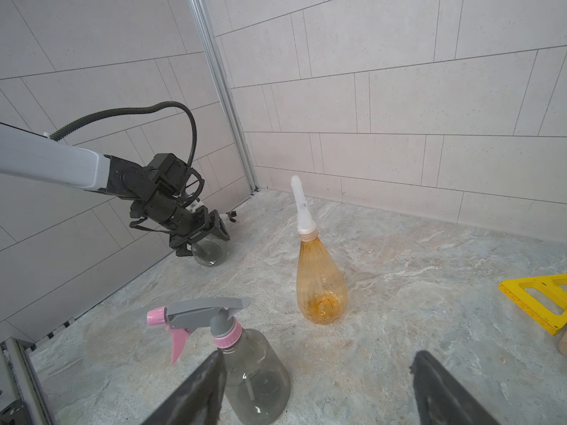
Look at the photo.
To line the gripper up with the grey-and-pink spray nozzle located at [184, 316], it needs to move 13 centimetres to the left.
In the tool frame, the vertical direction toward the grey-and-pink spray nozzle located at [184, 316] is down.
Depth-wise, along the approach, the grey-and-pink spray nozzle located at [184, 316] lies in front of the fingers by 11 centimetres.
